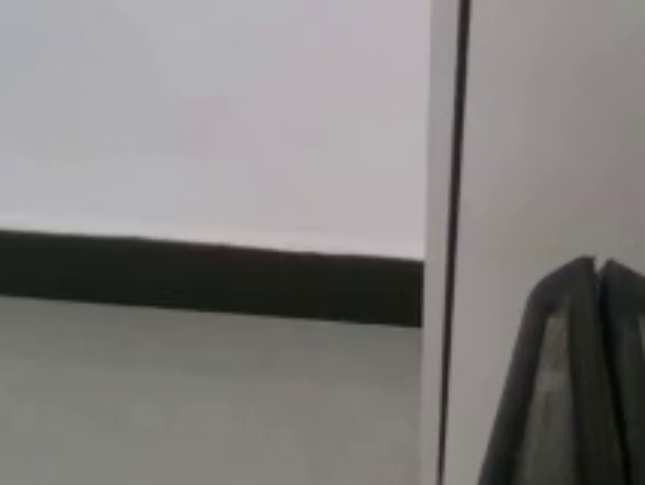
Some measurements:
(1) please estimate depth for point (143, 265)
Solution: 87.0 cm
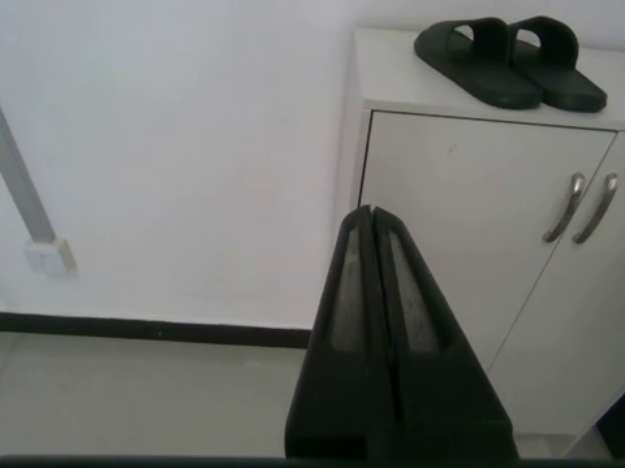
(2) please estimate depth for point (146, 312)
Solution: 110.4 cm
